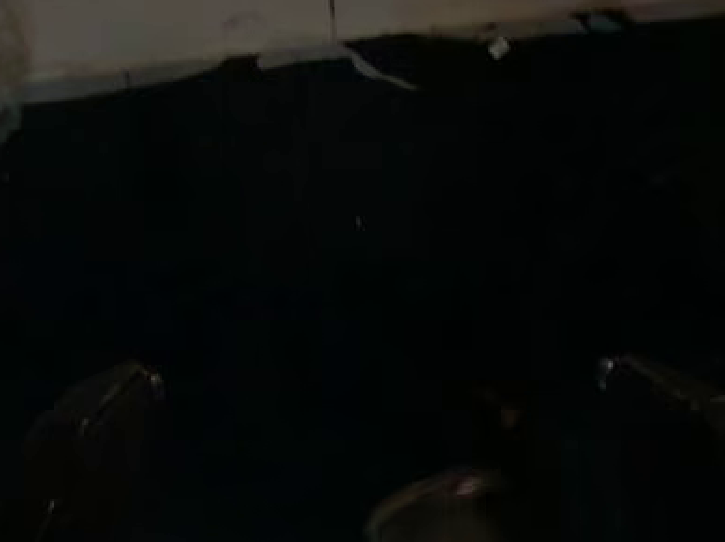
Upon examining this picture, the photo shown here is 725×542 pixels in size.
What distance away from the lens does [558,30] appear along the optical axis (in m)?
0.612

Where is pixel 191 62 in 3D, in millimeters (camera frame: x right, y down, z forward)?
(-139, -169, 613)

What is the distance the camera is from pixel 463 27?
0.615 m

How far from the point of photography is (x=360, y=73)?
2.011 feet

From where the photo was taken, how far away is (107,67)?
23.98 inches

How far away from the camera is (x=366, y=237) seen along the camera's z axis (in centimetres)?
58.8

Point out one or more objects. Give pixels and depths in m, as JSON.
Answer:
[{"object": "black mat", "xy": [341, 256], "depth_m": 0.585}]

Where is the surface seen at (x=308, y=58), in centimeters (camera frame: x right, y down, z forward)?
(-4.4, -17.1, 61.5)

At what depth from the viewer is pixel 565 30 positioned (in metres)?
0.612

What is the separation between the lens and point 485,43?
613mm

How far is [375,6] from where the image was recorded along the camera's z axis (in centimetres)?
62.0
